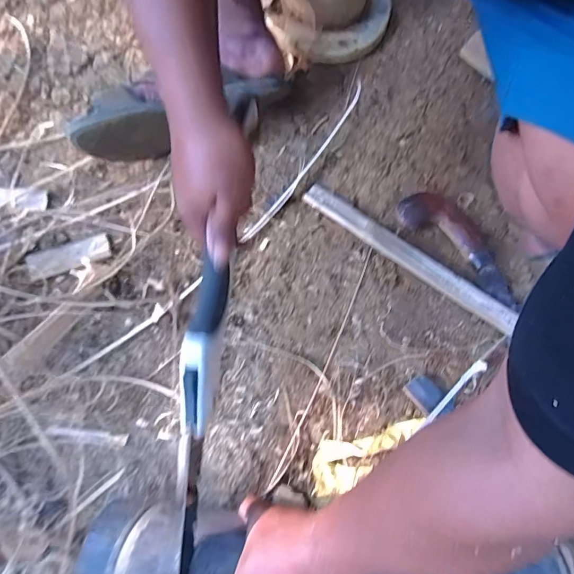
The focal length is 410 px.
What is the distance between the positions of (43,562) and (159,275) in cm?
33.8

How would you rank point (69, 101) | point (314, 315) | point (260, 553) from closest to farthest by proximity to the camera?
point (260, 553)
point (314, 315)
point (69, 101)

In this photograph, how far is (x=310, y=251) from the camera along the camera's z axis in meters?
0.550

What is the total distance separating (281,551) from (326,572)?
0.042 meters

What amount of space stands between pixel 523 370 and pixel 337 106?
551 millimetres

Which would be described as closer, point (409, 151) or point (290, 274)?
point (290, 274)

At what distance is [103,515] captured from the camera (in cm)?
38.2

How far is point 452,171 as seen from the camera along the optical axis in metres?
0.577

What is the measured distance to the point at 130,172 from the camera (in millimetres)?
625

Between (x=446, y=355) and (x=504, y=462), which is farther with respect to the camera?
(x=446, y=355)

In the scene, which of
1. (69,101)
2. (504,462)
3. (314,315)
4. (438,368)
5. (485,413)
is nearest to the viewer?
(504,462)

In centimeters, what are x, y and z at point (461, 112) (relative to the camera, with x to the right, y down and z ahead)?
(26.2, -25.0, 60.8)

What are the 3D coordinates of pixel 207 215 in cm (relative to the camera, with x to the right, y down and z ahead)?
(-6.2, -5.6, 37.6)

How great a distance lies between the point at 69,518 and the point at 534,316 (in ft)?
1.670

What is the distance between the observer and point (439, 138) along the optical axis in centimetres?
59.8

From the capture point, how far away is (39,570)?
0.416 metres

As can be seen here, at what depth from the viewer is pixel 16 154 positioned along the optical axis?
0.645 m

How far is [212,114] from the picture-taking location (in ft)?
1.148

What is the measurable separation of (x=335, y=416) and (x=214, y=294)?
20.3 cm

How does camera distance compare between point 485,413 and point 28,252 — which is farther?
point 28,252

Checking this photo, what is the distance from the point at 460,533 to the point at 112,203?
57.3 centimetres

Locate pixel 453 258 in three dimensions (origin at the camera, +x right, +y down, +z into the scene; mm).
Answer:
(227, -36, 527)

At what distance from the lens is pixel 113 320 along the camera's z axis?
1.798 feet
